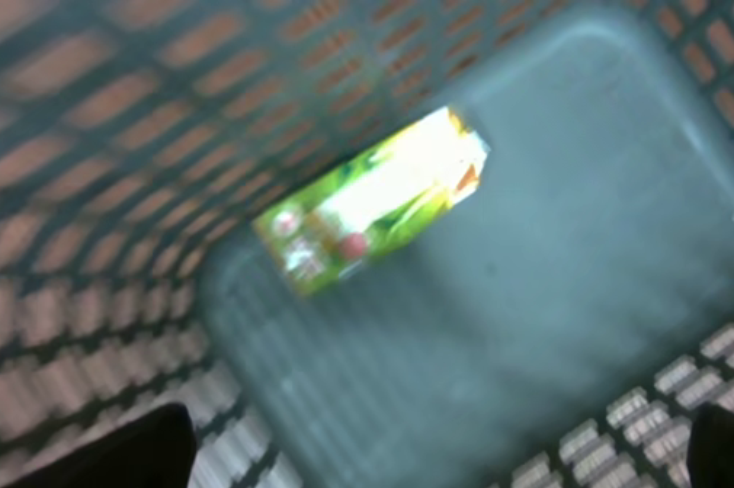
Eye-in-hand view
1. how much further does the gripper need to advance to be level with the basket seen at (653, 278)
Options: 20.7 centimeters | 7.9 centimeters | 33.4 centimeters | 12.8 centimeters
20.7 centimeters
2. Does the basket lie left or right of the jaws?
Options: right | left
right
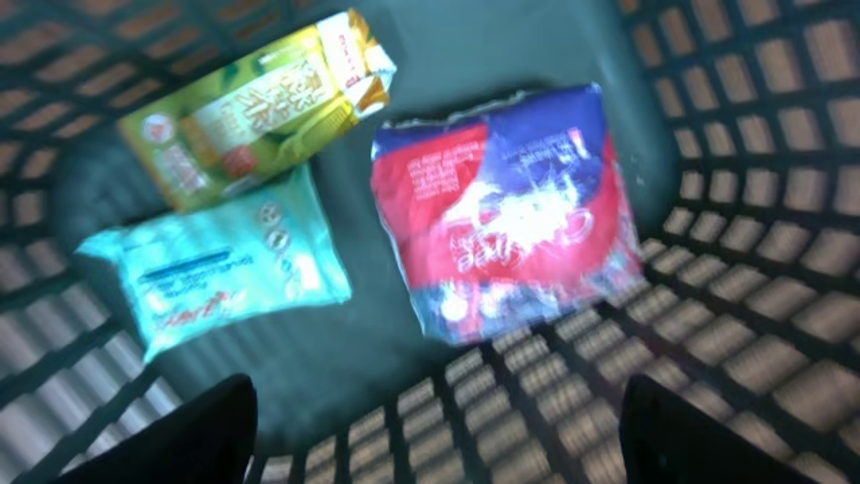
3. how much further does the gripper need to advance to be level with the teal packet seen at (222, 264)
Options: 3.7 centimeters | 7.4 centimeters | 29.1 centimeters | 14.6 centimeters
14.6 centimeters
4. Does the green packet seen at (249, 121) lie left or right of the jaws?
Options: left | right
left
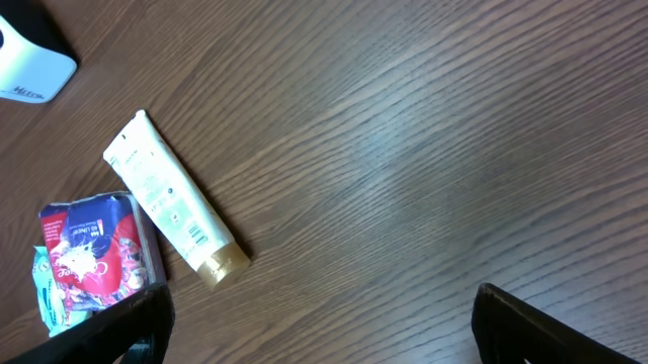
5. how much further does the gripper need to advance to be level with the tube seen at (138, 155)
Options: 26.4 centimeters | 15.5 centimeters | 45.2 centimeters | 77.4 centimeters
26.4 centimeters
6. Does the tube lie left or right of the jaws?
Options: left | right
left
